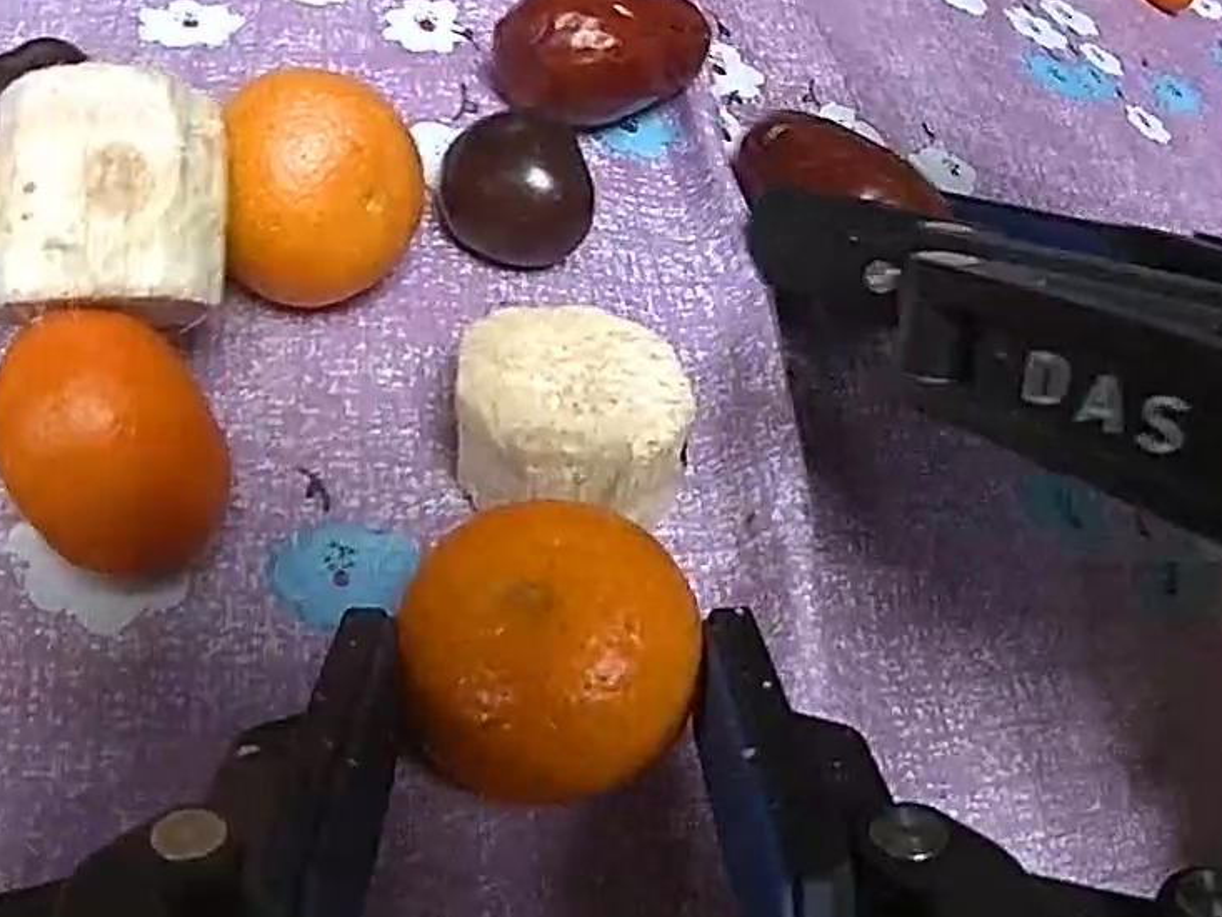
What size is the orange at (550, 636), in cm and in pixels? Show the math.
True size ≈ 3.4 cm
Edge pixels: (535, 500), (568, 799)
Size in the image = √((568 - 535)² + (799 - 500)²) = 301 px
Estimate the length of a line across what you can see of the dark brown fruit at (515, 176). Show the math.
True size ≈ 2.6 cm
Edge pixels: (515, 112), (515, 267)
Size in the image = 267 - 112 = 155 px
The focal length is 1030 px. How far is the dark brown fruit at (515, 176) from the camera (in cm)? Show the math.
Depth = focal length · true size / size in the image = 1030 · 2.6 / 155 = 17.3 cm
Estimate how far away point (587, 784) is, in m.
0.105
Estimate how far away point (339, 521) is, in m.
0.140
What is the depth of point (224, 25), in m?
0.195
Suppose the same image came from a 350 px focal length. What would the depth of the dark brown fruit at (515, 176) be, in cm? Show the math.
Depth = focal length · true size / size in the image = 350 · 2.6 / 155 = 5.9 cm
